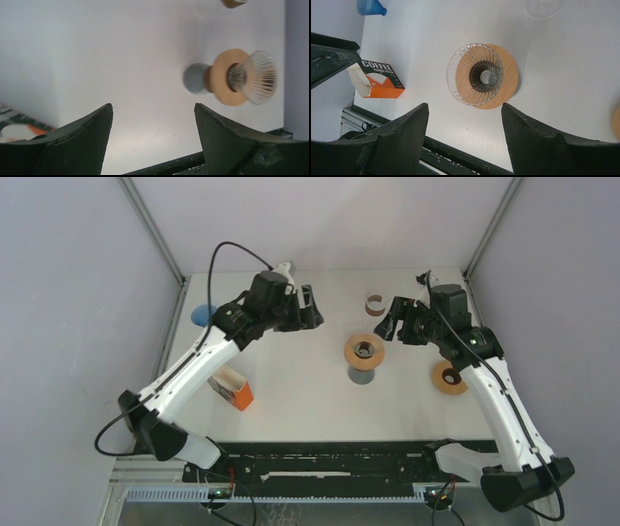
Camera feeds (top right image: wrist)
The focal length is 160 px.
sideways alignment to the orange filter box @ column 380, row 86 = 268 millimetres to the left.
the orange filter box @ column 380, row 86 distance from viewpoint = 490 millimetres.
